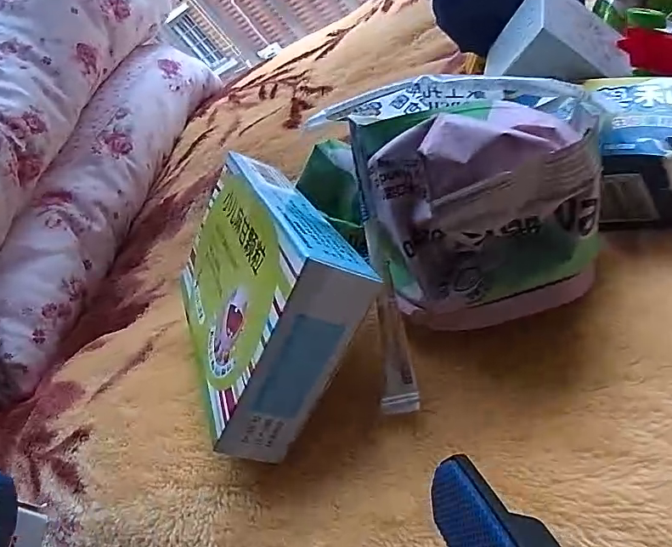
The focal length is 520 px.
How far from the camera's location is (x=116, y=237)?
0.506 meters

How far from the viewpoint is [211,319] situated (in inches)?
8.76

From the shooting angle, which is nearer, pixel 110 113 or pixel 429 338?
pixel 429 338

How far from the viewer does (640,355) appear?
14.4cm

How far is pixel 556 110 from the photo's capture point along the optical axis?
0.142 m

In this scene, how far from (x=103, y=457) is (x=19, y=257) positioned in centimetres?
25.3

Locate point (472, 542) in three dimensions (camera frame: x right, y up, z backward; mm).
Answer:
(30, -53, -94)

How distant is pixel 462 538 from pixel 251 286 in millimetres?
122

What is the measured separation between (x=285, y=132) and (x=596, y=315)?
337 millimetres

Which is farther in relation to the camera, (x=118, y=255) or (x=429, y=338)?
(x=118, y=255)

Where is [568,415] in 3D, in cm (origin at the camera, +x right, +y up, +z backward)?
(7.3, -4.0, -14.5)

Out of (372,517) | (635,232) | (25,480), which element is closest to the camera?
(372,517)

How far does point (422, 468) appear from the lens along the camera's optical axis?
6.40 inches

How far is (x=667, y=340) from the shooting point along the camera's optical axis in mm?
142

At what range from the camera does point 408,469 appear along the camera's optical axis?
6.50 inches

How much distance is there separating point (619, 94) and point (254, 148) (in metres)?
0.328

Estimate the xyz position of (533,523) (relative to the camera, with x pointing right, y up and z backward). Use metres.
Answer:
(0.040, -0.045, -0.087)

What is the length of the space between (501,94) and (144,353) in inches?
10.03

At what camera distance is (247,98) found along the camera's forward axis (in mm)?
591

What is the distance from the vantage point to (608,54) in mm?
211

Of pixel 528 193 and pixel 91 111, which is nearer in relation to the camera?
pixel 528 193

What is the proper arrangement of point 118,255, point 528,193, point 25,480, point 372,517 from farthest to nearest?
point 118,255 > point 25,480 > point 372,517 > point 528,193

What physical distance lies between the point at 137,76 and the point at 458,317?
1.872 ft
